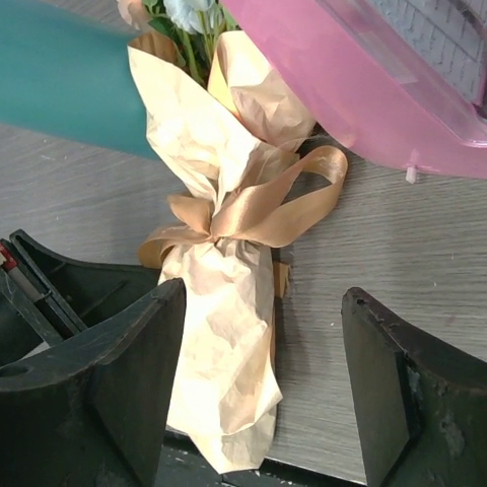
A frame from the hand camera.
If this image were rotated 180 degrees, which side of the gripper would the tall teal vase @ [18, 63] be on, right or left? Answer: right
If a sheet slid horizontally across the camera's lens and covered the tall teal vase @ [18, 63] before the tan satin ribbon @ [263, 220], which side did it come in from, right or left? Answer: left
Scanning the photo from top to bottom, do you reach the tall teal vase @ [18, 63] before the tan satin ribbon @ [263, 220]? Answer: yes
